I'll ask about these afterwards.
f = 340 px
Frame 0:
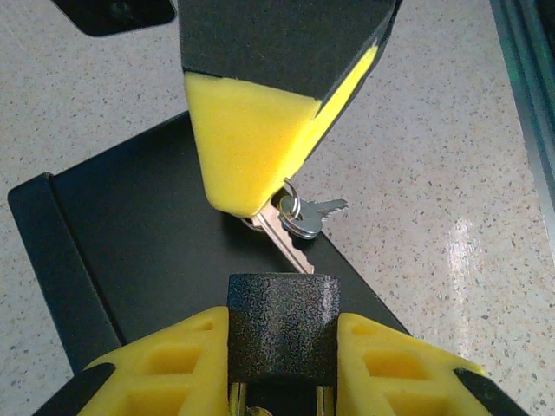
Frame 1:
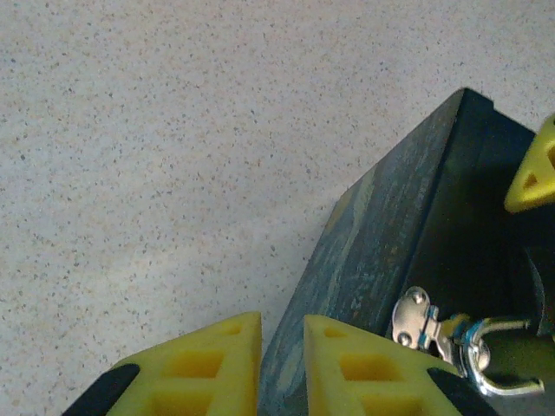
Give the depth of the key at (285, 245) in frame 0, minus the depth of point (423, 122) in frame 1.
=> -85 mm.
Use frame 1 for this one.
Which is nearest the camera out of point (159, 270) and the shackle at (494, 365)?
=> The shackle at (494, 365).
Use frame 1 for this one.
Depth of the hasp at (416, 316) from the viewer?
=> Approximately 120 mm.
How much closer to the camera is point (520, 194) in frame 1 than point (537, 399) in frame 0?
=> 106 mm.
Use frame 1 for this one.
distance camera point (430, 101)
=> Approximately 386 mm.
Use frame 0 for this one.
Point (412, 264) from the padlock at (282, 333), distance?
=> Approximately 232 mm.
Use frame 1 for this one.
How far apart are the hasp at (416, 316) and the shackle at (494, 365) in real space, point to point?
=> Approximately 32 mm.
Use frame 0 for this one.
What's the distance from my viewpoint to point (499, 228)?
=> Approximately 297 mm.
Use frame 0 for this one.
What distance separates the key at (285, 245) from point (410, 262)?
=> Approximately 217 mm.
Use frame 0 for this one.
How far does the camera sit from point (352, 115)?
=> Approximately 362 mm.
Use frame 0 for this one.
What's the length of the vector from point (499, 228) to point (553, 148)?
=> Approximately 117 mm.
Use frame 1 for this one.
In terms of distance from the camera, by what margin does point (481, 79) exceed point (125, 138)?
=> Approximately 97 mm.
